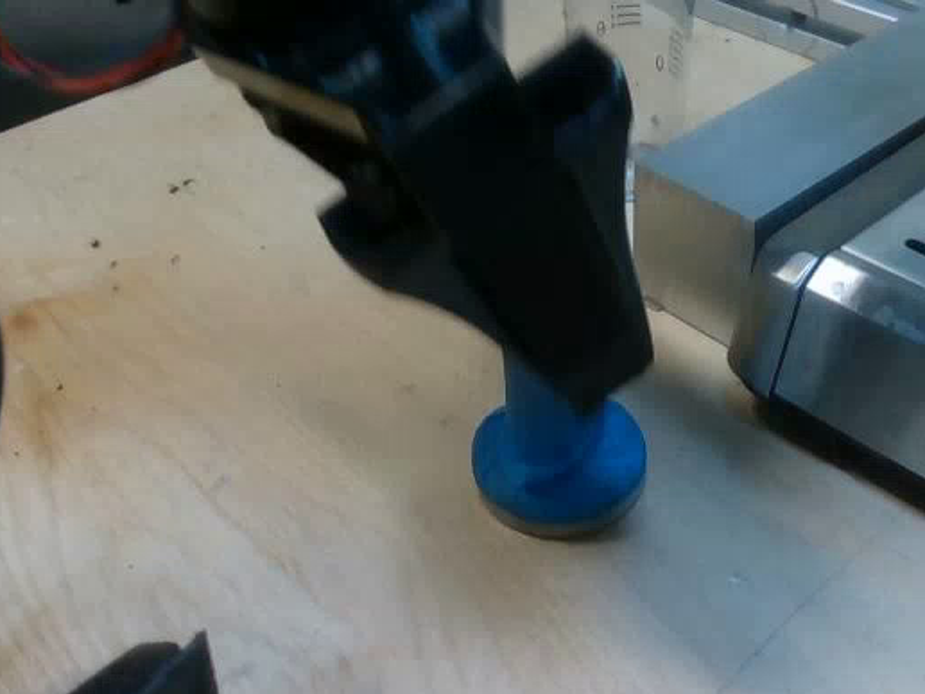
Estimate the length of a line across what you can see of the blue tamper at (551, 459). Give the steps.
Actual span ≈ 5.0 cm
Edge pixels: (479, 427), (637, 497)
Apparent span = √((637 - 479)² + (497 - 427)²) = 173 px
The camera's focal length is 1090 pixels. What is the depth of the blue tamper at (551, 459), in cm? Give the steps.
Depth = focal length × actual span / apparent span = 1090 × 5.0 / 173 = 31.5 cm
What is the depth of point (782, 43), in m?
0.514
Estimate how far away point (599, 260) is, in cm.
20.7
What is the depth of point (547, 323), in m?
0.213
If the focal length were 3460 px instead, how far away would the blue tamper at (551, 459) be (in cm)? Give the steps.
Depth = focal length × actual span / apparent span = 3460 × 5.0 / 173 = 100.0 cm
